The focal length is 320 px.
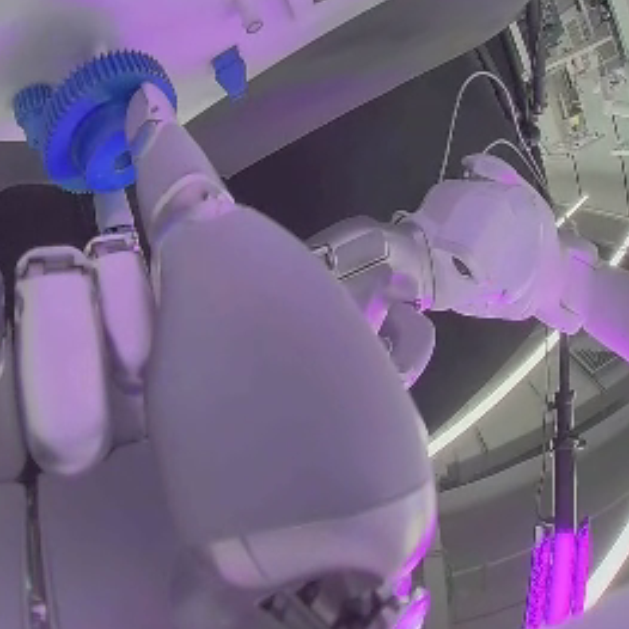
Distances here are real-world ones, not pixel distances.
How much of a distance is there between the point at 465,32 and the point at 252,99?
1.099 ft

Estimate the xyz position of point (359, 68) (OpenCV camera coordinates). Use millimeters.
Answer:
(68, -228, 344)

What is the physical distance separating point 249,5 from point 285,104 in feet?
0.76

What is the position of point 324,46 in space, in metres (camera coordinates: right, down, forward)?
(0.019, -0.178, 0.238)

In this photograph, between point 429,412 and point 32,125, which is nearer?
point 32,125

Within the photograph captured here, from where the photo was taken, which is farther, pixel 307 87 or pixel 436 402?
pixel 436 402

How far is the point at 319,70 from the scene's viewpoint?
0.948 feet

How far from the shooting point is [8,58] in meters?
0.07

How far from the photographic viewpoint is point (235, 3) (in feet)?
0.42

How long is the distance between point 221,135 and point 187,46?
0.693 feet

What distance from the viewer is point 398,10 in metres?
0.23

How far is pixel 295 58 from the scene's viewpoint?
0.772 ft

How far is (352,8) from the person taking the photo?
188mm

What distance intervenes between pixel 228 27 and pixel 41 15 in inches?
4.20

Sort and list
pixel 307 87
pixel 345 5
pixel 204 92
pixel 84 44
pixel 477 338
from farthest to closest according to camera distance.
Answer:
pixel 477 338 → pixel 307 87 → pixel 204 92 → pixel 345 5 → pixel 84 44

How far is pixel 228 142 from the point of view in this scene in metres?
0.39

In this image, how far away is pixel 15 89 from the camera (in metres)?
0.08
